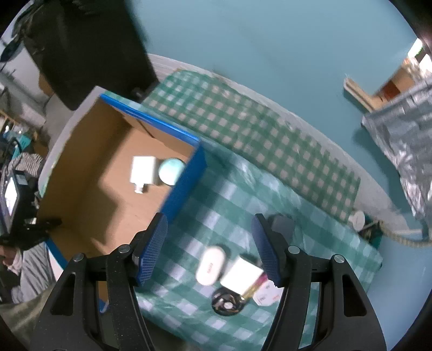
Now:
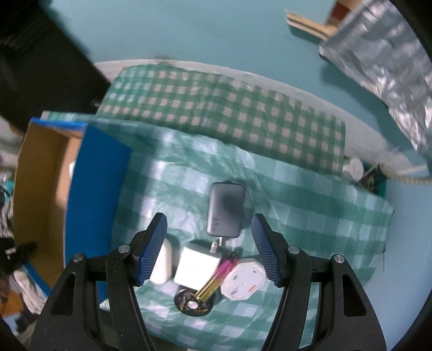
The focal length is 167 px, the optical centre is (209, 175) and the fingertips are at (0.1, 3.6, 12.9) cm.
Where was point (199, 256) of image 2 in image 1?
[244, 266]
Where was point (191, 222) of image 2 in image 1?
[246, 238]
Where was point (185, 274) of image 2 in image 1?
[229, 279]
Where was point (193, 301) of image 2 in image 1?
[230, 303]
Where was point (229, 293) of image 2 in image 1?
[258, 299]
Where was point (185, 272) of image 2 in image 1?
[230, 277]
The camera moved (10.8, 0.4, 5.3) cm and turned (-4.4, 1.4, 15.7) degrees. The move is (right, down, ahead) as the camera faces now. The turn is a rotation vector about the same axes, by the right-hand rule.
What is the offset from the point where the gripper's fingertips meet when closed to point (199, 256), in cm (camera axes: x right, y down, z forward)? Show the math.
In image 1: (244, 266)
Lens distortion: too large to triangulate
Estimated depth ≈ 19.4 cm
Right of the camera ≈ -1.2 cm
Down from the camera ≈ 10.4 cm
Offset = (right, down, depth) - fingertips = (-1.2, 10.4, 19.4) - (0.1, 3.6, 12.9) = (-1.3, 6.8, 6.5) cm
Would the fingertips close on that exact spot? no
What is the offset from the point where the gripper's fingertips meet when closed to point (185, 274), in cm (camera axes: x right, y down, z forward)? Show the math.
In image 1: (229, 279)
Lens distortion: too large to triangulate
Estimated depth ≈ 19.3 cm
Right of the camera ≈ -3.2 cm
Down from the camera ≈ 13.2 cm
Offset = (right, down, depth) - fingertips = (-3.2, 13.2, 19.3) - (0.1, 3.6, 12.9) = (-3.3, 9.6, 6.4) cm
Would the fingertips close on that exact spot? no
